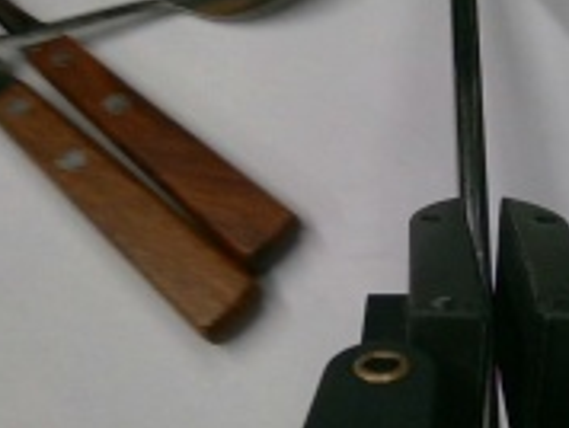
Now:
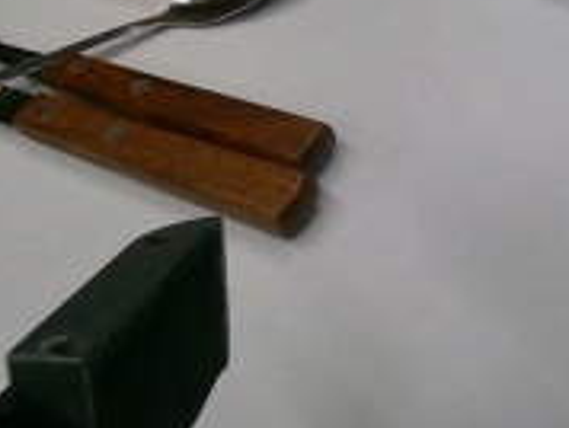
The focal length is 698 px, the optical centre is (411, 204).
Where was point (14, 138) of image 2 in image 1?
out of view
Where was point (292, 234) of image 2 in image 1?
[221, 341]
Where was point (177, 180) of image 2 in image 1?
[117, 244]
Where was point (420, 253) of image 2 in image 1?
hidden
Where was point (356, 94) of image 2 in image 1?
[349, 161]
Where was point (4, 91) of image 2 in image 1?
out of view
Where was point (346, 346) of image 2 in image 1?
out of view
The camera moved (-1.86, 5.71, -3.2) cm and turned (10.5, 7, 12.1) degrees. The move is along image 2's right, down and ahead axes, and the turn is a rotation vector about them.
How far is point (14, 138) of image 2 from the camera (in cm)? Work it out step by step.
Same point in image 1: out of view, so can't triangulate
Depth ≈ 20.5 cm
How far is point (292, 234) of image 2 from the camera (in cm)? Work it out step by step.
Same point in image 1: (221, 341)
Lens distortion: small
Corrected for the turn = (221, 341) rotated by (-10.5, -7, -12.1) degrees = (162, 540)
Parallax in y = 540 - 234 = 306 px
Pixels from centre = 540 - 204 = 336 px
Depth = (focal length · move down - pixels from centre · move ahead) / parallax = (698 · 5.71 - 336 · (-3.2)) / 306 = (3985.58 - (-1075.2)) / 306 = 5060.78 / 306 = 16.5 cm
